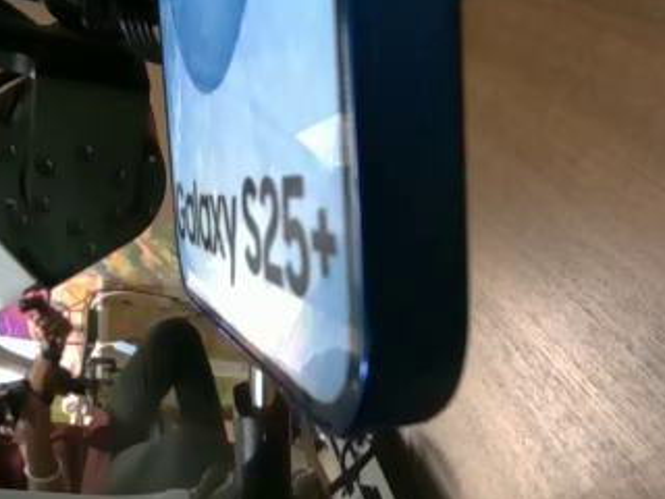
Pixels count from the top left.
So how far away from us is pixel [568, 418] in this picture in centimeters? Leave out the unit.
37.2
What distance is pixel [36, 44] from the camera at in centimeters? Leave out the unit.
22.6
How far is pixel [539, 342] from where the picture was taken in centimeters? Leave out the unit.
40.2
What is the distance between the camera and pixel [595, 406] in centimeters? Leave out the unit.
35.8
So how far is pixel [653, 148] from pixel [568, 418] in centimeters? Leave out the unit.
14.7
Judge whether pixel [553, 84] lies more than 100 centimeters away from the camera. Write 1 for yes and 0 for no.
0
Is pixel [653, 148] nearer than 46 centimeters to the camera or not? Write 1 for yes and 0 for no.
1
In three-dimensional space, how far apart are pixel [553, 84] and pixel [595, 406] in centimeters? Leave out the unit.
19.4
